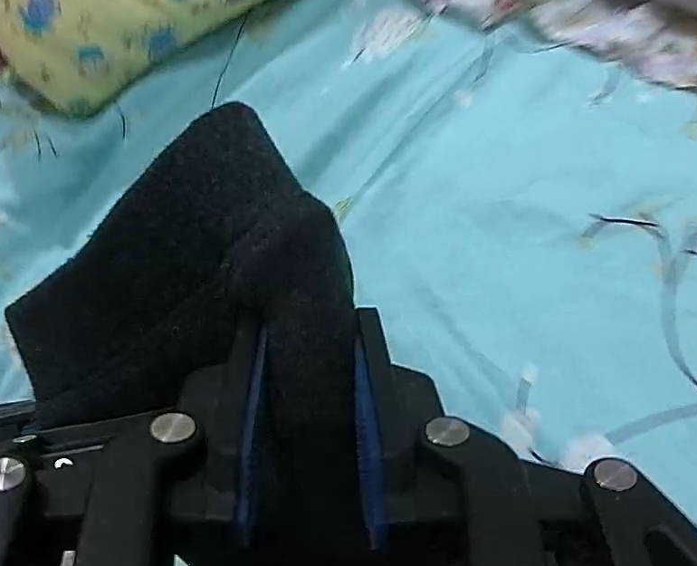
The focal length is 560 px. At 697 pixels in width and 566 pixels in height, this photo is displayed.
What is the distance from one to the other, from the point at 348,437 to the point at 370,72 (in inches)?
11.28

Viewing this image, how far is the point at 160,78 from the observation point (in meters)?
0.431

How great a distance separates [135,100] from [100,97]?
0.031 meters

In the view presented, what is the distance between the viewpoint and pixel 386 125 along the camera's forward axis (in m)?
0.329

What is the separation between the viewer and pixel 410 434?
86 millimetres

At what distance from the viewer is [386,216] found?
11.80 inches

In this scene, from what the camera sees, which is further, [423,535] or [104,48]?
[104,48]

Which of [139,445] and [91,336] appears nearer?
[139,445]

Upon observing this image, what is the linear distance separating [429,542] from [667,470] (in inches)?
6.41

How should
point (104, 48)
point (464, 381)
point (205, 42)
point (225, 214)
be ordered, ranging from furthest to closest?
1. point (205, 42)
2. point (104, 48)
3. point (464, 381)
4. point (225, 214)

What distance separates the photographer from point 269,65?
15.30 inches

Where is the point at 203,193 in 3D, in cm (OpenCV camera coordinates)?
(-3.2, -1.9, 11.9)

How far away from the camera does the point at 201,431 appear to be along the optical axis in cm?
8.6

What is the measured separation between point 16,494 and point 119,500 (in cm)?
1.6

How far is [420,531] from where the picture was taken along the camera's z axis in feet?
0.240

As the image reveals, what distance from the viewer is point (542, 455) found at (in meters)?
0.212

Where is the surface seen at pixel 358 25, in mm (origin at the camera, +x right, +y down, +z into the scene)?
(10, -188, 378)

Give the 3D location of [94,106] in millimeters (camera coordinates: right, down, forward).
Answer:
(-217, -145, 422)

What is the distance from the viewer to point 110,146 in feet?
1.423

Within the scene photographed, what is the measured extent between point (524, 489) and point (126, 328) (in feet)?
0.343

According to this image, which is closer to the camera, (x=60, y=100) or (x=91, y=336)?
(x=91, y=336)

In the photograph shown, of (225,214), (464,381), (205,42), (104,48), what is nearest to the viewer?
(225,214)

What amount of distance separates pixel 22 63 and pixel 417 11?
31.1 cm
